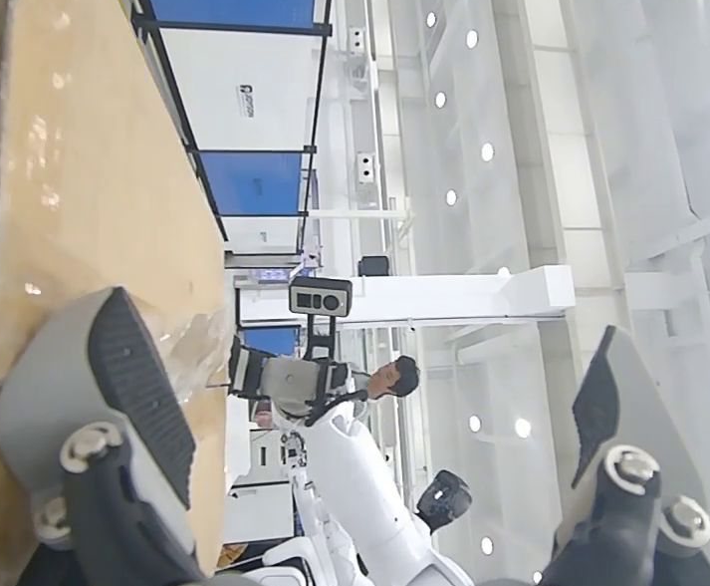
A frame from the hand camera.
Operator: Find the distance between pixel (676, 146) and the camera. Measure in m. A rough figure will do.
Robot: 3.69m.
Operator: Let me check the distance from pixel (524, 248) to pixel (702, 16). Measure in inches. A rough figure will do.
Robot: 95in.
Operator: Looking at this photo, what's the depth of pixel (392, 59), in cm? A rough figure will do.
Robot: 664cm.
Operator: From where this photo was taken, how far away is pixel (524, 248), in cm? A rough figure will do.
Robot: 501cm.
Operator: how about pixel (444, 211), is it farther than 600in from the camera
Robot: No.
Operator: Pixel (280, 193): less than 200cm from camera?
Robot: No.
